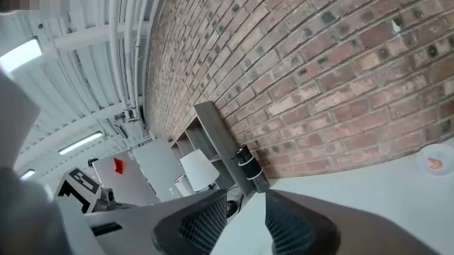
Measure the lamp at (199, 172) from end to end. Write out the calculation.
Actual size ≈ 18.0 cm
Endpoints: (186, 155), (209, 185)
Size in pixels = √((209 - 186)² + (185 - 155)²) = 38 px
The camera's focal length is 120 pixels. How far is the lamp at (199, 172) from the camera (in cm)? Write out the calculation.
Depth = focal length × actual size / size in pixels = 120 × 18.0 / 38 = 56.8 cm
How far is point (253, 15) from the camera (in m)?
0.388
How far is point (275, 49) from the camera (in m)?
0.407
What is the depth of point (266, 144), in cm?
60.7
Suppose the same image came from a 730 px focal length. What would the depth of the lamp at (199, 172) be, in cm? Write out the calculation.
Depth = focal length × actual size / size in pixels = 730 × 18.0 / 38 = 345.8 cm
